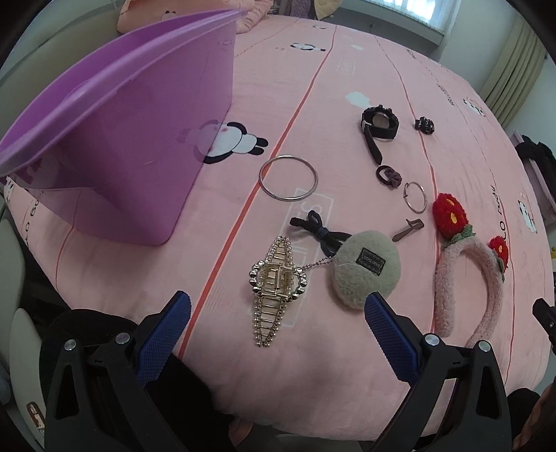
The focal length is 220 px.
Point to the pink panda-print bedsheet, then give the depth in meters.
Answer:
(348, 84), 0.419 meters

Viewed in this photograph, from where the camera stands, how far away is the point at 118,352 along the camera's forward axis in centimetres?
5.1

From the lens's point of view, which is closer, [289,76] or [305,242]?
[305,242]

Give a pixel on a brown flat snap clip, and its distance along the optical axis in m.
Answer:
(407,230), 0.238 m

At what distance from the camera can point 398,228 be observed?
239 millimetres

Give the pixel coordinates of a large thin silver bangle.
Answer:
(288, 177)

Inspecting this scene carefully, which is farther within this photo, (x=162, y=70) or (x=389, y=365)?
(x=389, y=365)

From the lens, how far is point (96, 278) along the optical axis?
0.614 feet

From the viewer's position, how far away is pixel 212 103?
0.241 metres

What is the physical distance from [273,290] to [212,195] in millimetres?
134

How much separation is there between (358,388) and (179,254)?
9.02 inches

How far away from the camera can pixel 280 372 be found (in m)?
0.163

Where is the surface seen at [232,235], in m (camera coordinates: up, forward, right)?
(-0.010, 0.224, -0.048)

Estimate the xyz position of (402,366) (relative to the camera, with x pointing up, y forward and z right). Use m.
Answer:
(-0.055, 0.061, 0.049)

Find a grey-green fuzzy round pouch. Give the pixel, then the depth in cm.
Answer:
(364, 269), 17.1 cm

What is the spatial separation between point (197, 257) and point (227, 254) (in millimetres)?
32

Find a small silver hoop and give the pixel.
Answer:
(415, 196)

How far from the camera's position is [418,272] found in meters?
0.212

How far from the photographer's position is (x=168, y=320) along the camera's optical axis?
0.082 m

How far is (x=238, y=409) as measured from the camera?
0.471 feet

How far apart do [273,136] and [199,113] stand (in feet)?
0.402

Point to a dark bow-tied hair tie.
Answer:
(319, 229)

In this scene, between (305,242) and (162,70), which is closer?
(162,70)
